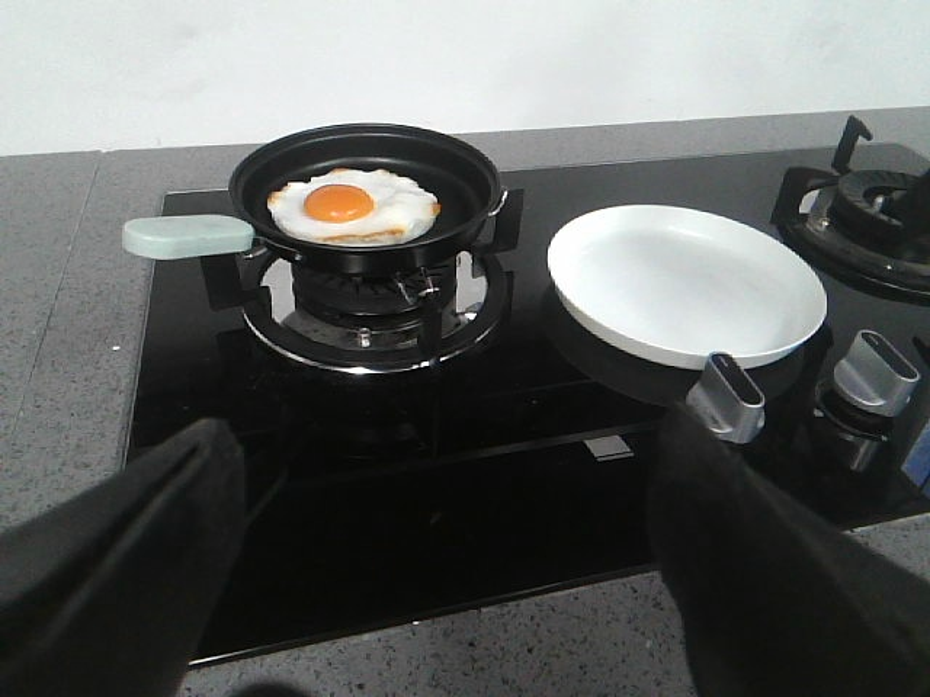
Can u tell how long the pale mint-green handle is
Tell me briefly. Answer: Estimated 0.061 m.
